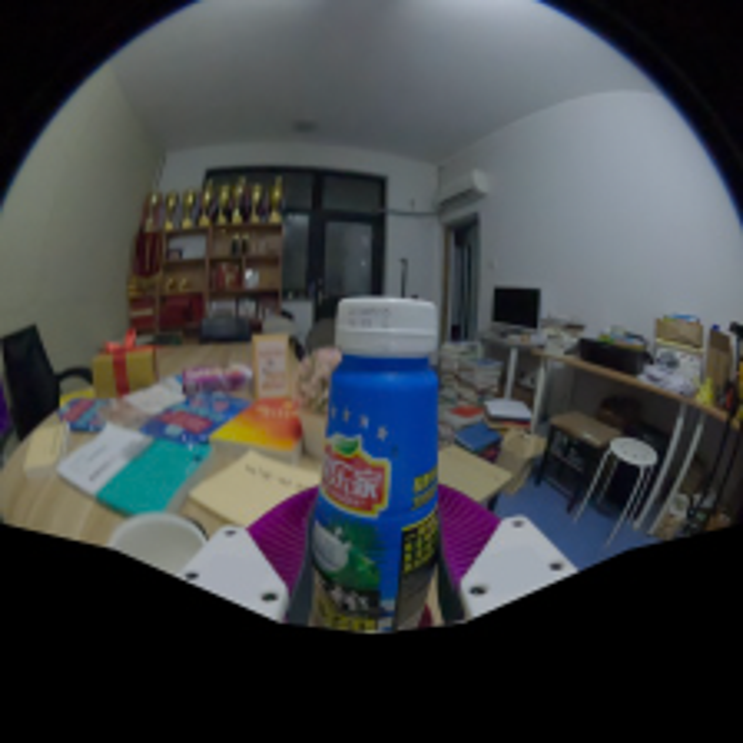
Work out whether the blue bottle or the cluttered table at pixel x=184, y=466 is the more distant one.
the cluttered table
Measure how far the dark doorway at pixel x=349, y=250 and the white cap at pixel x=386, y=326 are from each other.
roughly 3.533 m
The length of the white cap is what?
roughly 0.032 m
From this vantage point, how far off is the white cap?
roughly 0.086 m
